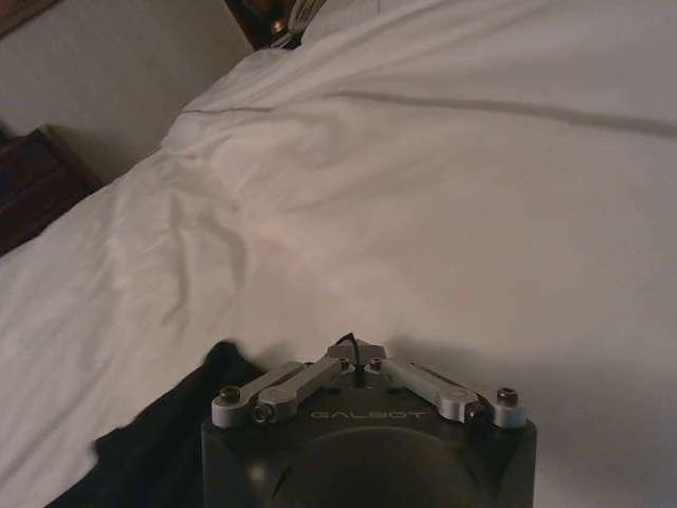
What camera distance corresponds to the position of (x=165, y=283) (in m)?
0.565

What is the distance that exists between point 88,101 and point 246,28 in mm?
1265

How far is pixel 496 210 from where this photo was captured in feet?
0.830

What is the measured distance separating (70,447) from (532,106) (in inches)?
20.74

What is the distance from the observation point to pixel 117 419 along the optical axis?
41.4 cm

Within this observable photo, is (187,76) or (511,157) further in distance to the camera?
(187,76)

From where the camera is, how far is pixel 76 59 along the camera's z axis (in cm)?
279.2

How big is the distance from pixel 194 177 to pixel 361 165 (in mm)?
628

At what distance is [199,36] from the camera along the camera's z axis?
308.9 centimetres

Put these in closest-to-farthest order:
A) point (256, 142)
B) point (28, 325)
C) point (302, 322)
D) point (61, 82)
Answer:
1. point (302, 322)
2. point (256, 142)
3. point (28, 325)
4. point (61, 82)

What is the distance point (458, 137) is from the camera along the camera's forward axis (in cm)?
30.4

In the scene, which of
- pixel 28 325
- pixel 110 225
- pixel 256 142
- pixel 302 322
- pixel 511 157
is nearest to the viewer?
pixel 511 157

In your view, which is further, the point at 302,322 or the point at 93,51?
the point at 93,51

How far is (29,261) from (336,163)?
104.6 cm

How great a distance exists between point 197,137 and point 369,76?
552mm

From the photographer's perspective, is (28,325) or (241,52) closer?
(28,325)

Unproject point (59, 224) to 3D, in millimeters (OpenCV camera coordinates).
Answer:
(-826, -97, 1240)

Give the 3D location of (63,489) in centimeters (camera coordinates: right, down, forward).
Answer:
(-24.8, 21.4, 37.8)

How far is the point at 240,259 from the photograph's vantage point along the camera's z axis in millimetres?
533

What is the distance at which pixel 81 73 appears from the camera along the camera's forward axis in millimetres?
2830

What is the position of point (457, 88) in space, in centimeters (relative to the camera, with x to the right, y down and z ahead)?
(10.6, -14.4, 35.2)

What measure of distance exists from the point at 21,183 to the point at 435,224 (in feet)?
9.672

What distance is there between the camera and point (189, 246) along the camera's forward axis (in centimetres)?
61.5
